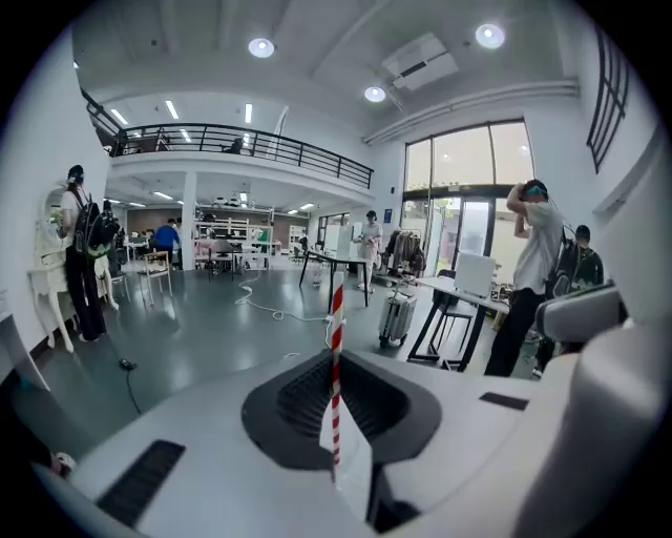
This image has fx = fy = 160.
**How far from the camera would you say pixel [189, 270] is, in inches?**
The camera is 130.0 in from pixel [189, 270].

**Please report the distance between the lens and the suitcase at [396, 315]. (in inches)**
Roughly 55.0 in from the viewpoint.

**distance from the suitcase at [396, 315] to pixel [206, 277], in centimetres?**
390.5 cm

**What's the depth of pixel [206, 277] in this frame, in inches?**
Pixel [206, 277] sits about 120.5 in away.

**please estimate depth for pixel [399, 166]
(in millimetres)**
Its depth is about 4342 mm.

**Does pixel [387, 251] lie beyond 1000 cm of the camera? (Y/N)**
N.

